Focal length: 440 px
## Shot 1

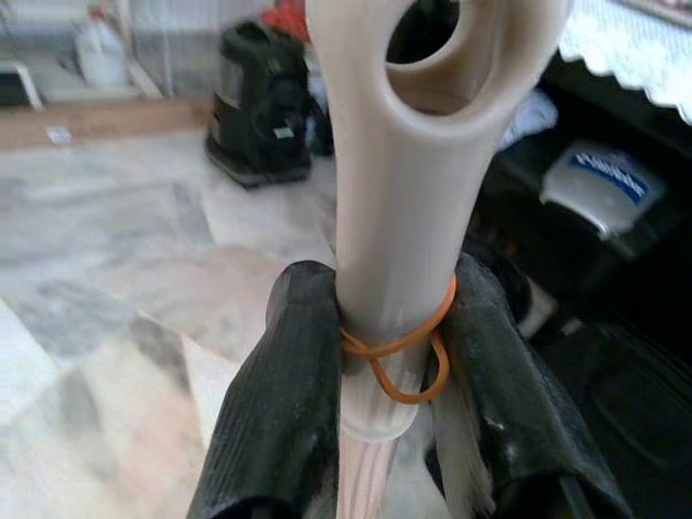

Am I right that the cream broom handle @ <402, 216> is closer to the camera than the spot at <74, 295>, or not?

yes

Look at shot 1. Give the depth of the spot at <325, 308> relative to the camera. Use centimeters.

The depth is 7.2 centimetres.

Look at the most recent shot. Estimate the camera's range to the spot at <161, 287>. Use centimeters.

That's 103.8 centimetres.

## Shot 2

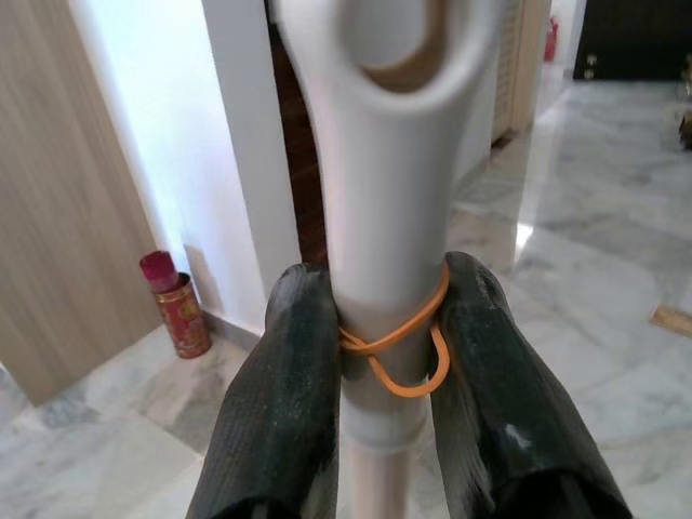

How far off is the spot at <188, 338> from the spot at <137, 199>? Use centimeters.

The distance is about 39.5 centimetres.

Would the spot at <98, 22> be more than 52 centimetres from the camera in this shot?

yes

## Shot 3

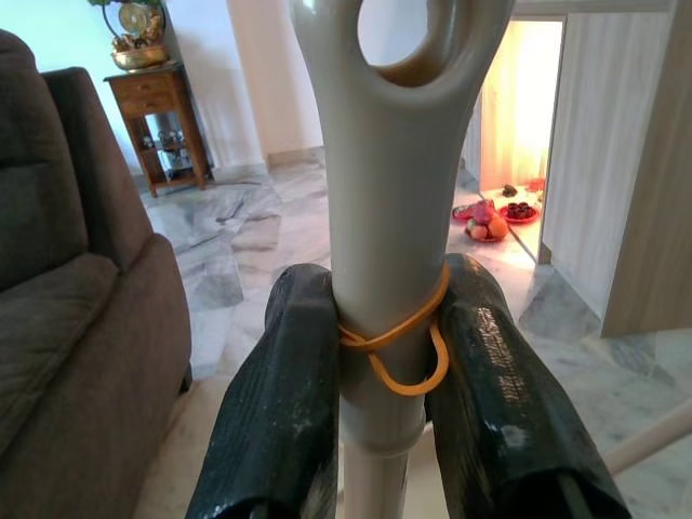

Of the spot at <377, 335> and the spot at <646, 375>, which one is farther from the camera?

The spot at <646, 375> is further.

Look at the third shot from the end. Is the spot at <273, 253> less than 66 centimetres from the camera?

no

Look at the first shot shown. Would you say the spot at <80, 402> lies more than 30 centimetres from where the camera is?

yes

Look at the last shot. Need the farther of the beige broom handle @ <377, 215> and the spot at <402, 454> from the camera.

It would be the spot at <402, 454>.

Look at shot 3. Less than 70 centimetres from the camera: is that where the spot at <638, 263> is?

no

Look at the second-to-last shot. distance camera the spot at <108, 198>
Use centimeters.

111.1 centimetres from the camera.

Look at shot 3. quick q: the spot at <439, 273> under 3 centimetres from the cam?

no

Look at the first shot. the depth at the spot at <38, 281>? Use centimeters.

97.7 centimetres from the camera.

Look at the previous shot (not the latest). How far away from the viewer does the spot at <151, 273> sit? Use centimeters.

107.1 centimetres, roughly.

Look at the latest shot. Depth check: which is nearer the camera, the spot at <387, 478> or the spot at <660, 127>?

The spot at <387, 478> is in front.

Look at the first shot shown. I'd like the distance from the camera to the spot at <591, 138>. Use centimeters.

Approximately 89.6 centimetres.

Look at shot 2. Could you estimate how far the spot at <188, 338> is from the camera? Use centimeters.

117.3 centimetres, roughly.

